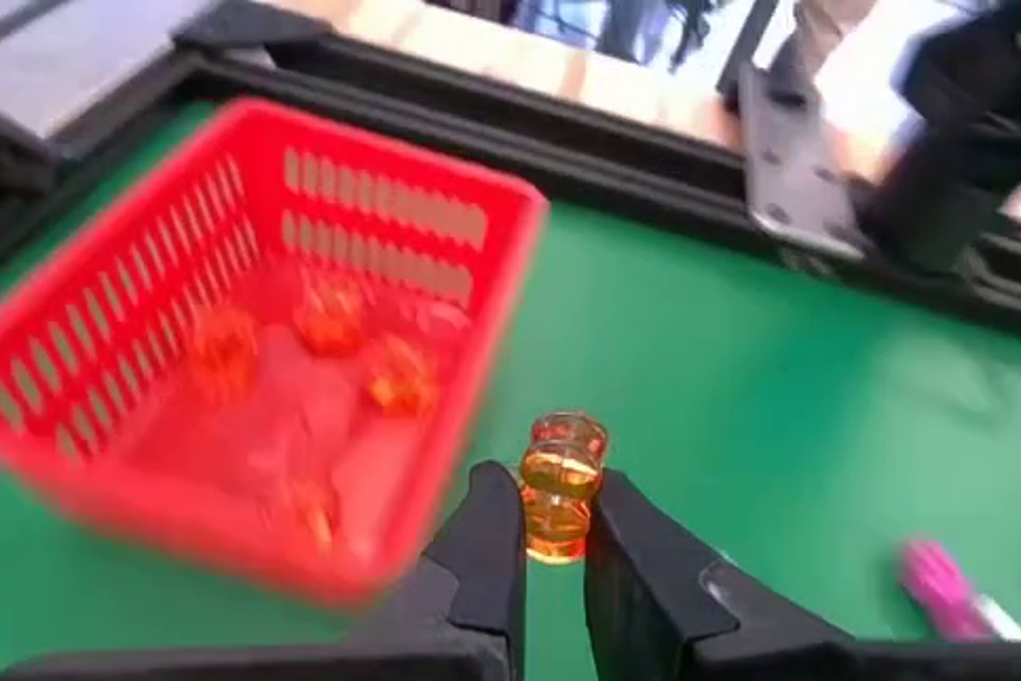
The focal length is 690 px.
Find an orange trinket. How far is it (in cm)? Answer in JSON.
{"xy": [561, 485], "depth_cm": 9.7}
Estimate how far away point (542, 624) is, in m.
0.199
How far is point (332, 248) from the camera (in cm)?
26.8
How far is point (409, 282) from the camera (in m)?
0.269
